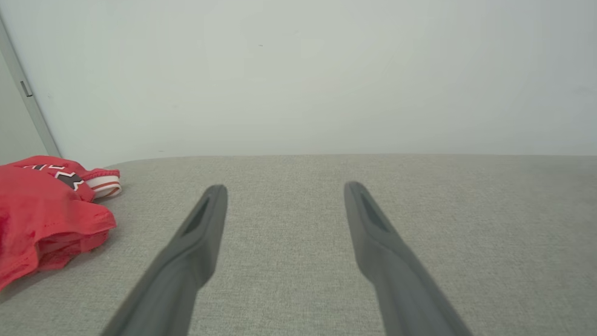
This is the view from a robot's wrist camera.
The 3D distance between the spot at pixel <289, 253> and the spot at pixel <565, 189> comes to 350mm.
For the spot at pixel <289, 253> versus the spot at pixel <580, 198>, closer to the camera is the spot at pixel <289, 253>.
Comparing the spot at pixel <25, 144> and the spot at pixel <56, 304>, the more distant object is the spot at pixel <25, 144>.
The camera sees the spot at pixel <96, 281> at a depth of 264mm.
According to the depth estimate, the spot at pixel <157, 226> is 329mm from the camera.
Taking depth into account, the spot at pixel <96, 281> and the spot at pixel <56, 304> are 33mm apart.
